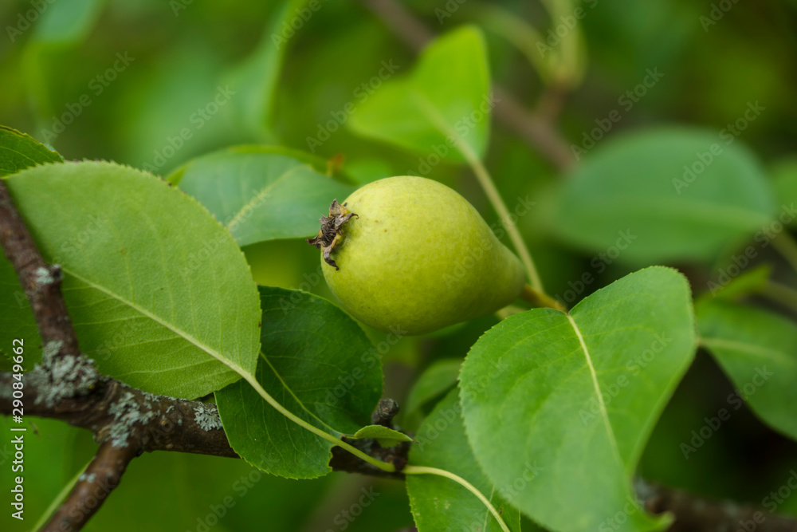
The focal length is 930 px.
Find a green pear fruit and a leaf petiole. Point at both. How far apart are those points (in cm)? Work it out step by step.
Green pear fruit: pixel (414, 258), depth ≈ 19.2 cm
Leaf petiole: pixel (312, 427), depth ≈ 20.5 cm
Gap in the image plane ≈ 4.4 cm
Depth gap = 20.5 − 19.2 = 1.3 cm
Distance = √(gap in the image plane² + depth gap²) = √(4.4² + 1.3²) = 4.6 cm
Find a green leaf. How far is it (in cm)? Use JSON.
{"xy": [143, 277], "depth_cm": 19.8}
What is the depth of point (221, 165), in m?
0.245
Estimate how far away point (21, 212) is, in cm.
18.9
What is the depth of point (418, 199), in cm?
19.7
